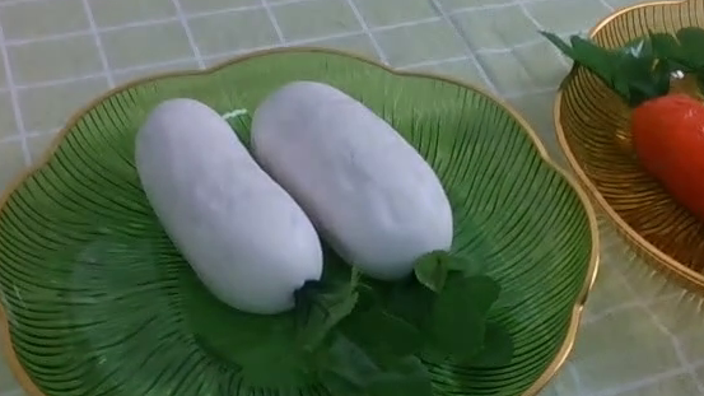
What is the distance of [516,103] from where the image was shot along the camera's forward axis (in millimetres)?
599

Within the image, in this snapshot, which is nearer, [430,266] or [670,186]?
[430,266]

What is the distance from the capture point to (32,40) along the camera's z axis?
24.81 inches

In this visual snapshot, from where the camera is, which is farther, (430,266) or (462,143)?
(462,143)

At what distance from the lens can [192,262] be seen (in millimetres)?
473

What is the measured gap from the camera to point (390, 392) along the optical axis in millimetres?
451

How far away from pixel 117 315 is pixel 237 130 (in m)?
0.103

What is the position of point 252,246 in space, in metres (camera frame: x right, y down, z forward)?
(-0.039, 0.019, 0.455)

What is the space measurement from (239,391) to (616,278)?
174 mm

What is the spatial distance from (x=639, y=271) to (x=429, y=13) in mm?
221

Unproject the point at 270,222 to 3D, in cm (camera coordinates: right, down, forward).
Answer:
(-3.2, 1.0, 45.9)

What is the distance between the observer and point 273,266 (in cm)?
45.6

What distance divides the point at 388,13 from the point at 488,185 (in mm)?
170

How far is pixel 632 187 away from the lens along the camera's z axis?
54.9 centimetres

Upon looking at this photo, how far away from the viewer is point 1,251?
46.8cm

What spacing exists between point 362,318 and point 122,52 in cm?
24.4

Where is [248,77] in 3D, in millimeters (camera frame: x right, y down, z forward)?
(-49, -57, 553)

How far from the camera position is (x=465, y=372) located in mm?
463

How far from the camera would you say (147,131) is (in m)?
0.502

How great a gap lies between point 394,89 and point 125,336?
0.173 m

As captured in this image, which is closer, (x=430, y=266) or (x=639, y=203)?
(x=430, y=266)
